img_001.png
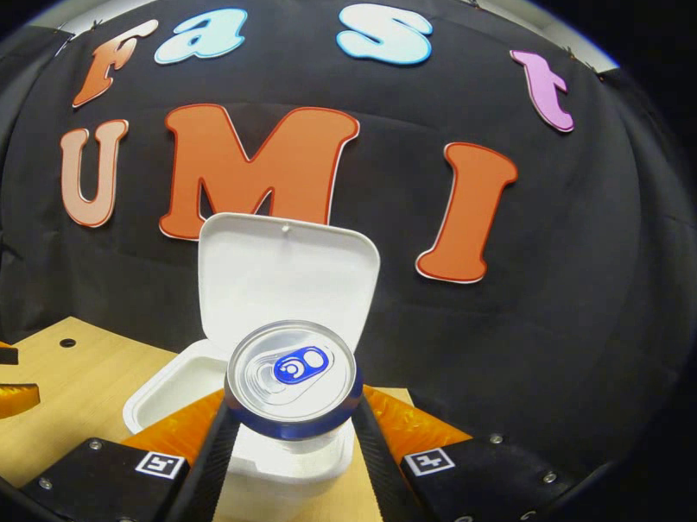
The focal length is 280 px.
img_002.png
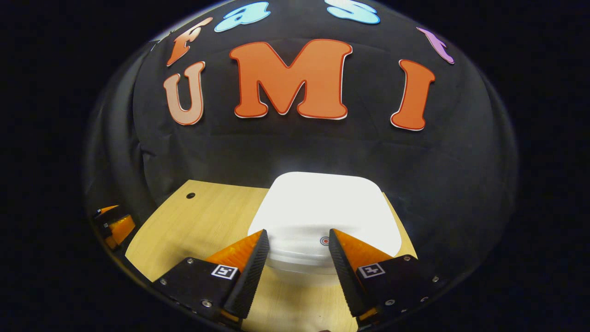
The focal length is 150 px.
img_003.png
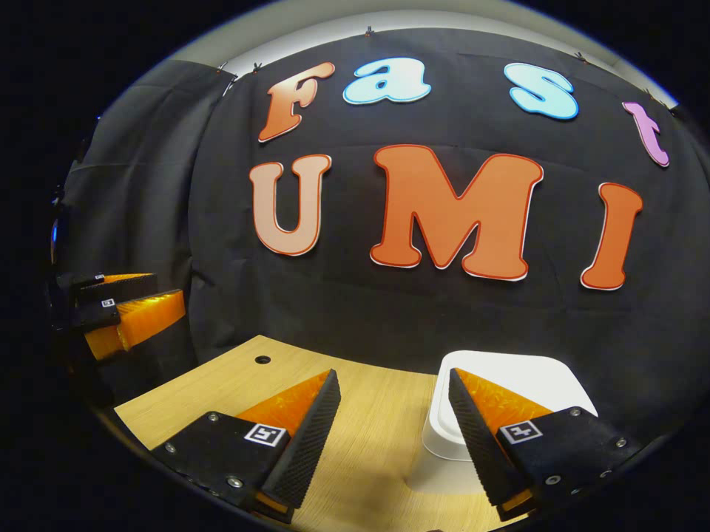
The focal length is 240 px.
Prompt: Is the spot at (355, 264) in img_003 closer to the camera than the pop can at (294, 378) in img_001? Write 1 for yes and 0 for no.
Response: 0

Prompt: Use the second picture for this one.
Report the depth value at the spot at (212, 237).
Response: approximately 38.6 centimetres

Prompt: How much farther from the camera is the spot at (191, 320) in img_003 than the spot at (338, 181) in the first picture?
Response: 22.6 centimetres

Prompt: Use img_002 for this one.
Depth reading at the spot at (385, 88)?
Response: approximately 29.7 centimetres

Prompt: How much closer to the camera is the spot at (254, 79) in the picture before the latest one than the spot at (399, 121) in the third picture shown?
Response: 8.4 centimetres

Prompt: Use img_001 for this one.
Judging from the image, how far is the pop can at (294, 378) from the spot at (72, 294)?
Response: approximately 88.5 centimetres

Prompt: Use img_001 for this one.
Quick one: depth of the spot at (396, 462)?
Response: approximately 7.0 centimetres

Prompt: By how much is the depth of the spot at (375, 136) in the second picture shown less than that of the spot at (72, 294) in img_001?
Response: 9.9 centimetres

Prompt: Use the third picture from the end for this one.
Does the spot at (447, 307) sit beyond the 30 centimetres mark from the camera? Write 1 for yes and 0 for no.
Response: 1

